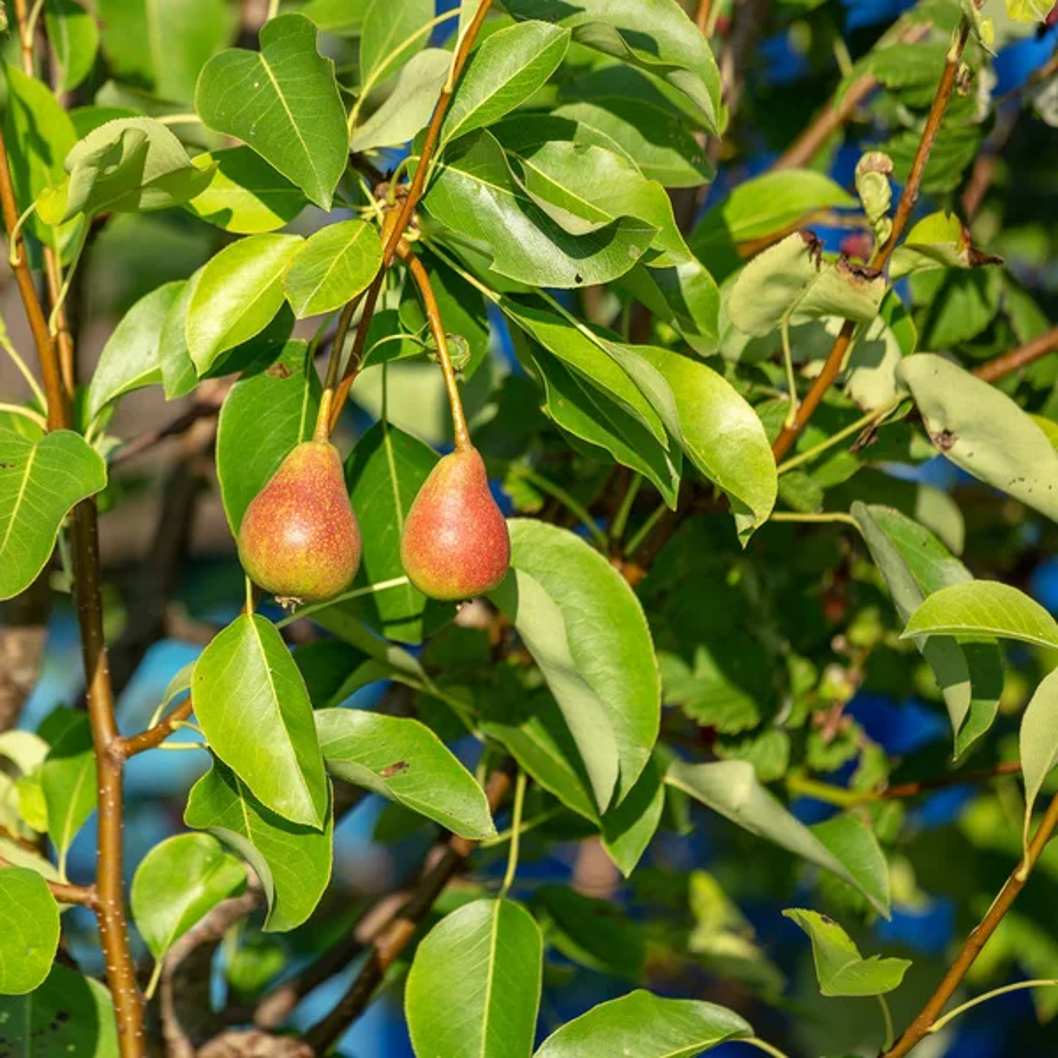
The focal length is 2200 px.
[INFO] the pear at 302,529 to the tree branch at 886,247 straight line: 8.9 in.
[INFO] distance from camera to the tree branch at 886,247: 29.1 in.
[INFO] camera-nearest of the pear stem at 439,341 and the shaded leaf at 759,813: The pear stem.
[INFO] depth at the pear at 302,529: 25.9 in.
[INFO] viewer distance to the green leaf at 586,649: 29.8 in.
